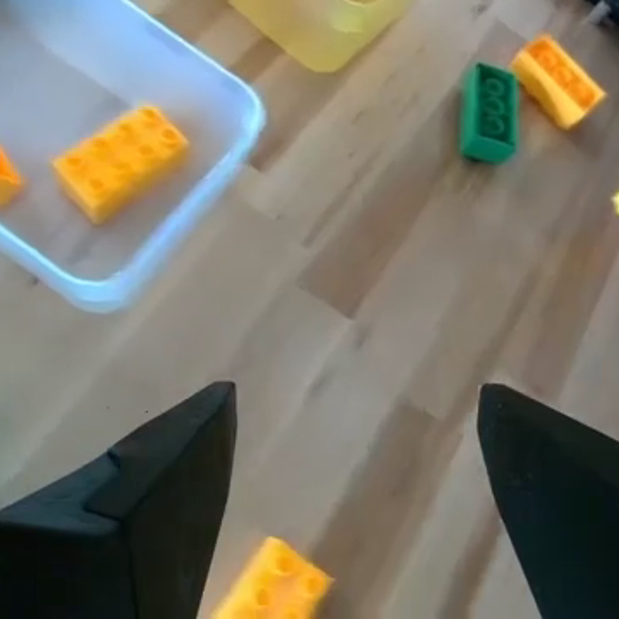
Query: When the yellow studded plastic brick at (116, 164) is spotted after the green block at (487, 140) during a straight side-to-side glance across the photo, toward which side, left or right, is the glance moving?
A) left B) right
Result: A) left
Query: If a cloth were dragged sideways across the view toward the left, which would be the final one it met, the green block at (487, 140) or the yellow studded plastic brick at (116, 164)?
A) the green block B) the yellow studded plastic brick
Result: B) the yellow studded plastic brick
